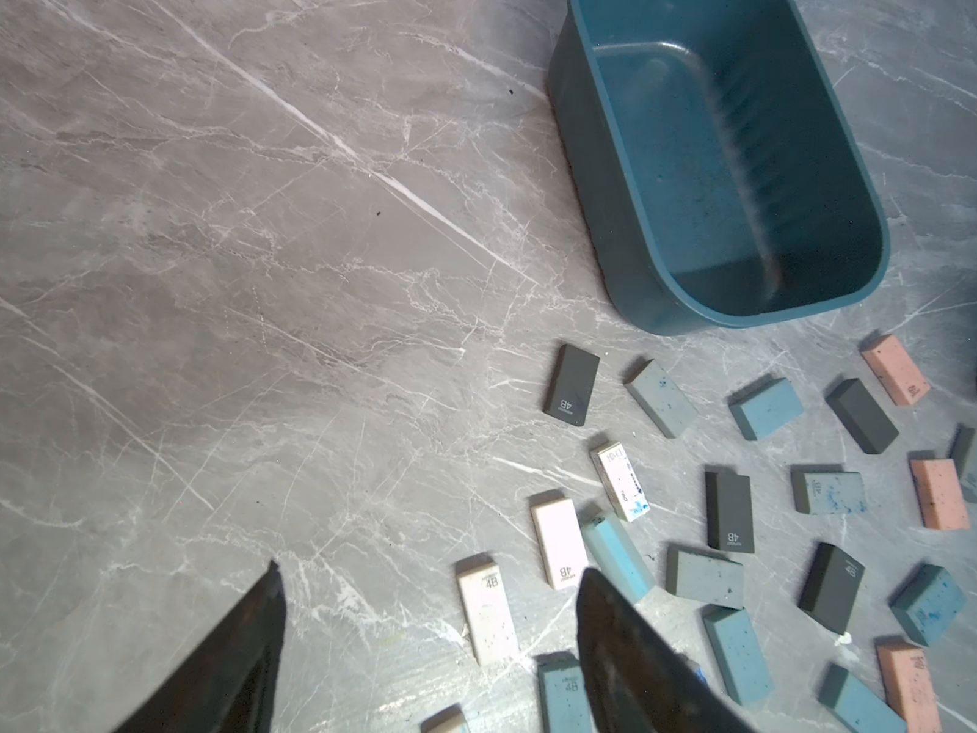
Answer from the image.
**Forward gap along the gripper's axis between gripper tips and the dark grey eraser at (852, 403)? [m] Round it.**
0.18 m

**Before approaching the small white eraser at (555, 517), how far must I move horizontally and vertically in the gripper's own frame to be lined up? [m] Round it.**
Right 0.07 m, down 0.10 m

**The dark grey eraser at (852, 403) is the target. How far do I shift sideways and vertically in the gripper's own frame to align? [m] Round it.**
Right 0.29 m, down 0.07 m

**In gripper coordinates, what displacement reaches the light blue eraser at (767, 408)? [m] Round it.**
Right 0.23 m, down 0.06 m, forward 0.17 m

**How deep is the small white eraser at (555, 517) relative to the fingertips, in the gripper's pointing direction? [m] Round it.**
0.12 m

